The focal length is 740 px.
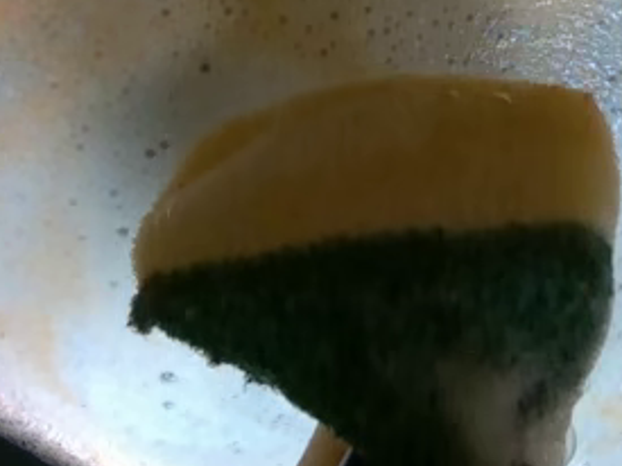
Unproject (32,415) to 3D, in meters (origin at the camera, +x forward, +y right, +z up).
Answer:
(0.166, -0.056, -0.037)

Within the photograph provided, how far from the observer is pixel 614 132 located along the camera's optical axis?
0.128 metres

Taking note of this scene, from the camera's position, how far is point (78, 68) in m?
0.118

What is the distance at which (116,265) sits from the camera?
5.64 inches

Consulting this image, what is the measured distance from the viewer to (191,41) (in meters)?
0.116

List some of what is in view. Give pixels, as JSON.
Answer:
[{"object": "yellow-and-green sponge", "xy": [383, 259]}]

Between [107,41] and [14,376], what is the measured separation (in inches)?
3.03

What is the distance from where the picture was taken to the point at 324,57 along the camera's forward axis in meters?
0.118

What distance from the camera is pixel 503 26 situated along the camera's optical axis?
0.377 ft

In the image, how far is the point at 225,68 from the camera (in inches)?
4.69

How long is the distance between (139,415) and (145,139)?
7.0 cm

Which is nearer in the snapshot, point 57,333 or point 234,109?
point 234,109

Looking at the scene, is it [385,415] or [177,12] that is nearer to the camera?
[385,415]

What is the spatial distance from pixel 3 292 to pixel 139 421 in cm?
4.4

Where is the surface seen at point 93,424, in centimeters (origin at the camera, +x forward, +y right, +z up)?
(17.0, -4.5, -4.1)

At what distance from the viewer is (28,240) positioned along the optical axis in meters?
0.138
